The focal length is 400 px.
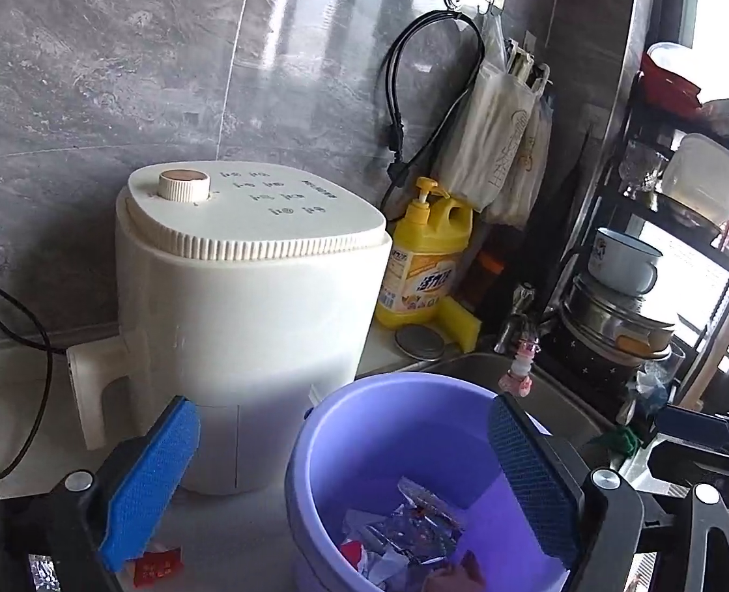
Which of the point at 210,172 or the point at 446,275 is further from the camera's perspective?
the point at 446,275

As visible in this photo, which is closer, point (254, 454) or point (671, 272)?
point (254, 454)

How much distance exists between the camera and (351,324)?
0.994 ft

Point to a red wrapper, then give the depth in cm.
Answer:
(156, 568), 22.9 cm

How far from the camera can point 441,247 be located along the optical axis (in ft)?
1.955

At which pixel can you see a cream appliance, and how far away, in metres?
(244, 297), 0.224 metres

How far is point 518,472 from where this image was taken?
0.093 metres

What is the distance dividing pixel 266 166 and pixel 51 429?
14.17 inches

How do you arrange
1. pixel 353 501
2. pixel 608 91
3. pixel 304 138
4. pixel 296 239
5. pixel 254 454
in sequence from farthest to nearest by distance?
pixel 608 91
pixel 304 138
pixel 353 501
pixel 254 454
pixel 296 239

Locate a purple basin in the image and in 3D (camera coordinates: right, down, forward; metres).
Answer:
(335, 441), at (-0.019, 0.100, 0.262)

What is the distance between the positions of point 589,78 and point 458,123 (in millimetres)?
321

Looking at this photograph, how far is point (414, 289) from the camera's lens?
612mm

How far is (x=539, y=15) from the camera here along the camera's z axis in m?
0.572

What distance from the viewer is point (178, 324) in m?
0.221

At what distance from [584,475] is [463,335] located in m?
0.581

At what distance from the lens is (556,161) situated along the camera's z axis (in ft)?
2.128

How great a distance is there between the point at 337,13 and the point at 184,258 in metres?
0.362

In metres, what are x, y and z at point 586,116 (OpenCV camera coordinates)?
(0.415, -0.327, 0.605)

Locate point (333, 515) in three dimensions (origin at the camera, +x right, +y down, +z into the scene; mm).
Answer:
(-24, 190, 309)

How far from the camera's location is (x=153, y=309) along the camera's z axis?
0.224 meters
